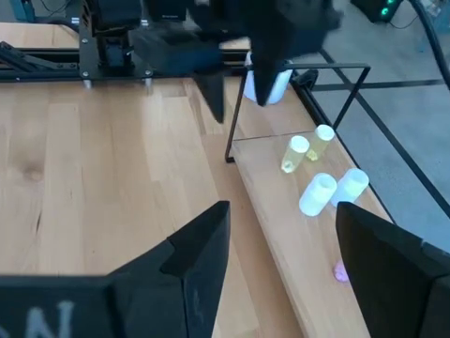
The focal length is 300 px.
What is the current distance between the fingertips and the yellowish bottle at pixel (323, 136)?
36.4 cm.

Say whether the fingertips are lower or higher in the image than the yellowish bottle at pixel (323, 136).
Lower.

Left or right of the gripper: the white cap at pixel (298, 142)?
Right.

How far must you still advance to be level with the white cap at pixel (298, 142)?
31.8 cm.

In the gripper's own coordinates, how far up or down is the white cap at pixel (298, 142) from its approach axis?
Down by 6.4 cm.

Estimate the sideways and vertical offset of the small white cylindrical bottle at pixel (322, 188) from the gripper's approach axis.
Right by 7.7 cm / down by 10.8 cm.

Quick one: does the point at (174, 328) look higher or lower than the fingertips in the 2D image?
Lower.

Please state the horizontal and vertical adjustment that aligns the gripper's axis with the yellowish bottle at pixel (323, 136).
Right by 9.5 cm / down by 6.3 cm.

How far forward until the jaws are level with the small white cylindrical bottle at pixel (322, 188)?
25.9 cm.

